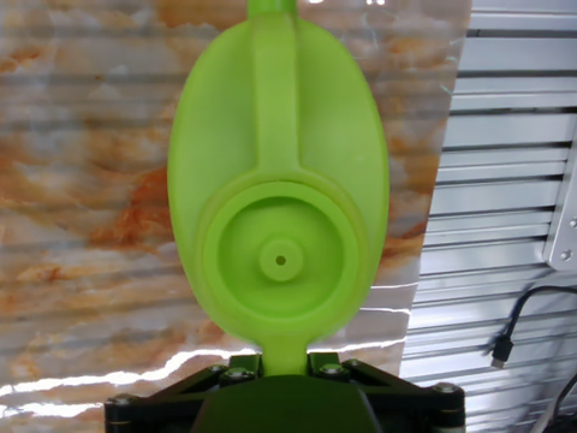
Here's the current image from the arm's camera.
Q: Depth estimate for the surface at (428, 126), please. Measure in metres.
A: 0.57
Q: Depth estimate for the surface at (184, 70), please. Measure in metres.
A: 0.49
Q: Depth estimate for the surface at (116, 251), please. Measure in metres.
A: 0.55
